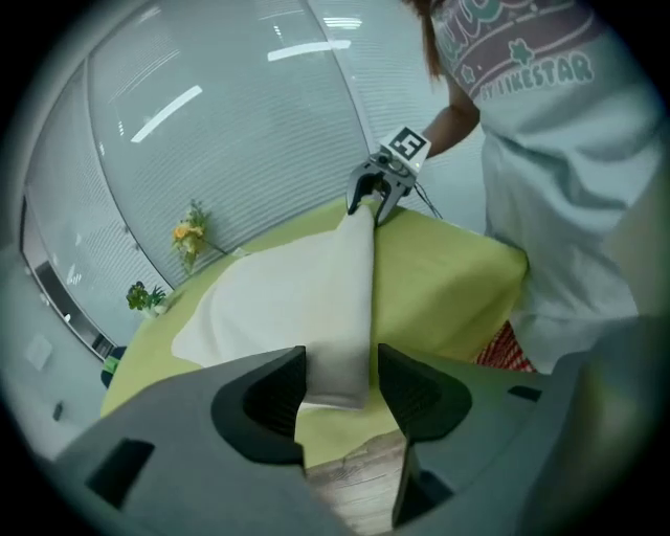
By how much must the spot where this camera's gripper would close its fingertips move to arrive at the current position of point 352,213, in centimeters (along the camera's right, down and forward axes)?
(1.4, -15.8, 18.2)

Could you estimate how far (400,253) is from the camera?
216 millimetres

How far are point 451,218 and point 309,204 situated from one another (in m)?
0.856

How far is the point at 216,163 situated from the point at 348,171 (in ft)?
1.619

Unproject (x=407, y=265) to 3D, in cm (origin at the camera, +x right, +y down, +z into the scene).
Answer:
(8.5, -0.3, 19.3)

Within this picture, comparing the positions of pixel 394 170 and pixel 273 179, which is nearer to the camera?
pixel 394 170

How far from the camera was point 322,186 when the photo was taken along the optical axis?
22.56 inches

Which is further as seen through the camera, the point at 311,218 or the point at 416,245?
the point at 311,218

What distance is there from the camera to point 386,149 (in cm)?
24.4

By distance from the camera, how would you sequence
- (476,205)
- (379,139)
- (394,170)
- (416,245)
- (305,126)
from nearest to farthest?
1. (416,245)
2. (394,170)
3. (305,126)
4. (379,139)
5. (476,205)

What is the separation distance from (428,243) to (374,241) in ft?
0.288

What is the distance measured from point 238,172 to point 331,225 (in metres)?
0.417

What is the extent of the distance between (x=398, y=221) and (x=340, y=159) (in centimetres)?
42.5

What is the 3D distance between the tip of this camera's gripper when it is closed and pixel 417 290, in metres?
0.093

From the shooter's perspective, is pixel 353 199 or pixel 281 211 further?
pixel 281 211

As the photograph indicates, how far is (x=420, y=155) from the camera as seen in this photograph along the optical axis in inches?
9.04

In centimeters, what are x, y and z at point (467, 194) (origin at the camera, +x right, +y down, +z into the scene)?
(80.6, -46.9, 79.7)

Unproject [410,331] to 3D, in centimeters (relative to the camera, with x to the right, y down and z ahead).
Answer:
(6.1, 5.6, 12.7)

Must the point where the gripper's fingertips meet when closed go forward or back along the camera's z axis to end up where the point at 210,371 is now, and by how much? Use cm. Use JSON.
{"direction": "back", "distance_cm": 6.5}

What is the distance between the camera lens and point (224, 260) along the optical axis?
0.512m

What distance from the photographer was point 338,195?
1.987ft

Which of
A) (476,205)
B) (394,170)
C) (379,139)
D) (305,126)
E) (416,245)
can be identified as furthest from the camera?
(476,205)

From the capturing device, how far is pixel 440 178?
2.281 ft

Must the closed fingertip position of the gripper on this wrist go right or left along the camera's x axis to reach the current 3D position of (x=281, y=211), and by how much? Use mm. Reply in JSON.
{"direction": "left", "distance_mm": 239}

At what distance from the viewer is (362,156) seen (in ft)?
1.819

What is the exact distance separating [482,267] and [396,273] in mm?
104

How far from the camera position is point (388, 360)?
3.14 inches
